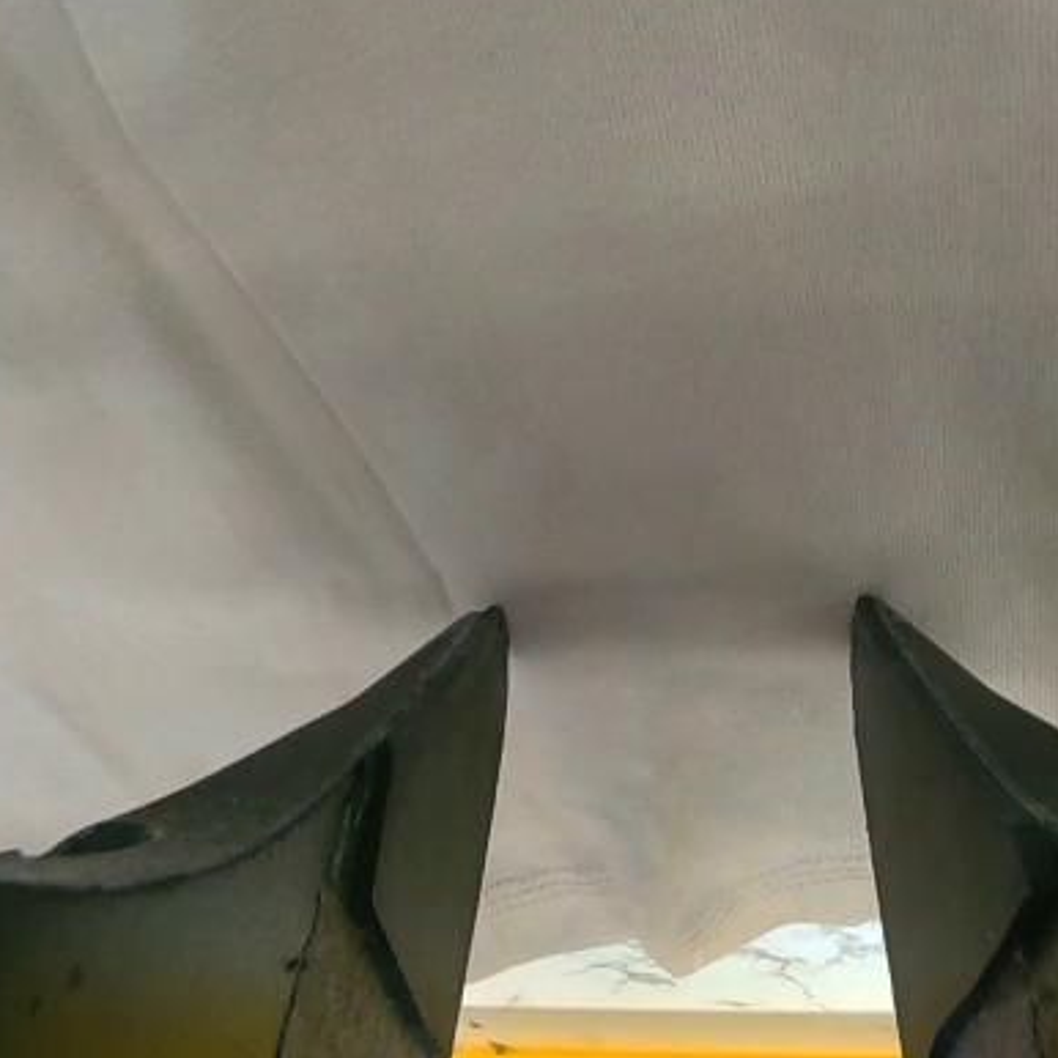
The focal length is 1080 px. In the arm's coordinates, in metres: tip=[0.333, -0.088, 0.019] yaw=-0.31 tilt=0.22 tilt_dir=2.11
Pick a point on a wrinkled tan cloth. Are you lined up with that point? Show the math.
Wrinkled tan cloth: at (656, 242)
Where the gripper would land: (678, 613)
Offset right in the image ≈ -0.002 m
Offset up in the image ≈ 0.057 m
Image right, in the arm's axes = (cos(yaw), sin(yaw)) = (cos(-0.31), sin(-0.31)) = (0.952, -0.305)
Image up, in the arm's axes = (-sin(yaw), cos(yaw)) = (0.305, 0.952)
Move = offset right * image right + offset up * image up = -0.002 * (0.952, -0.305) + 0.057 * (0.305, 0.952) = (0.015, 0.055) m
Goal = tip + move = (0.333, -0.088) + (0.015, 0.055) = (0.348, -0.033) m
Distance to move = sqrt(0.015^2 + 0.055^2) = 0.057 m
Lined up (within 0.02 m)? 0.057 >= 0.02, so no
